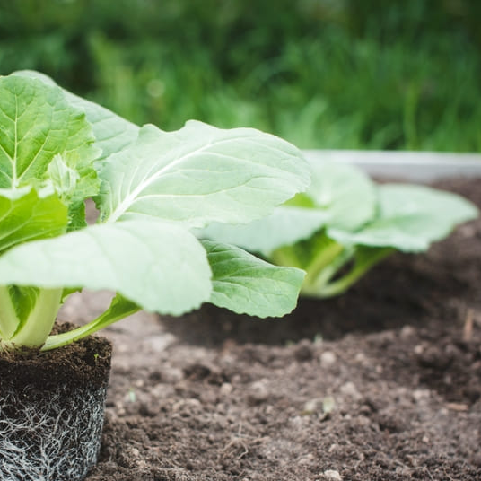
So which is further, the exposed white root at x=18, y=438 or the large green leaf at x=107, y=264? The more distant is the exposed white root.
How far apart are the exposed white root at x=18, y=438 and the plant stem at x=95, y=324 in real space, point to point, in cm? 5.6 centimeters or so.
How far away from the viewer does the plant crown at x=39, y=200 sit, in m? Roughly 0.358 meters.
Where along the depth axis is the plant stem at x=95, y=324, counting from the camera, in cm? It's 40.1 centimeters away.
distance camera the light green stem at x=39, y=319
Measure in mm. About 392 millimeters.
